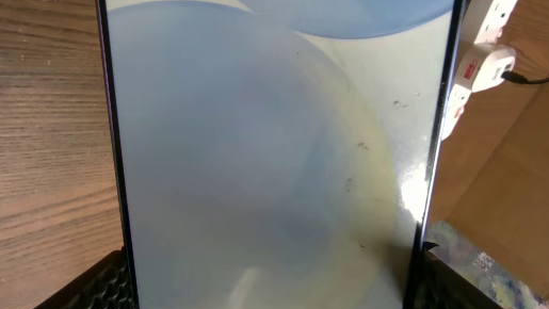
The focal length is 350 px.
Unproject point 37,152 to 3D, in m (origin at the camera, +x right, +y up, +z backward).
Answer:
(-0.155, 0.001, -0.218)

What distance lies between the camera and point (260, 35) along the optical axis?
2.81 inches

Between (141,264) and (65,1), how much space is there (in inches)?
6.57

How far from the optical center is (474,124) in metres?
0.629

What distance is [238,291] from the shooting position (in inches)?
3.55

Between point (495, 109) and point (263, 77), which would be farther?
point (495, 109)

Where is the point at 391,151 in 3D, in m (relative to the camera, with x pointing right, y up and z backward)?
(0.027, 0.001, -0.080)

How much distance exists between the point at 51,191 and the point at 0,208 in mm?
32

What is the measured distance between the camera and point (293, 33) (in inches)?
2.81

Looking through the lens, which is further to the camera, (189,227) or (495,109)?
(495,109)

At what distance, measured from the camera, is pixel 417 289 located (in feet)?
0.259

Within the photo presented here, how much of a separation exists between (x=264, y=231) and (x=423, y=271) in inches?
1.46

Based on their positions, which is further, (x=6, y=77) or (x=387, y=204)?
(x=6, y=77)

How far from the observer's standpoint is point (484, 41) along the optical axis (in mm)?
414

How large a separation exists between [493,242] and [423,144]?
89.8 centimetres

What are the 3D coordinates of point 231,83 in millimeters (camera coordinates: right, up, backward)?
(-9, 15, -74)

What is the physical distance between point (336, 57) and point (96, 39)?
182 mm

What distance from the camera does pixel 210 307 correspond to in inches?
3.60

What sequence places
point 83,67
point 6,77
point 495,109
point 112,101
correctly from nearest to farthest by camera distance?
point 112,101, point 6,77, point 83,67, point 495,109

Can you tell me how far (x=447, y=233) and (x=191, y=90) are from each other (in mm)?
965

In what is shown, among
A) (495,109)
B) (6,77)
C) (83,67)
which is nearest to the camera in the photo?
(6,77)

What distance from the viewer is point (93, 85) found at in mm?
214

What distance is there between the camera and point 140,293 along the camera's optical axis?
3.29 inches
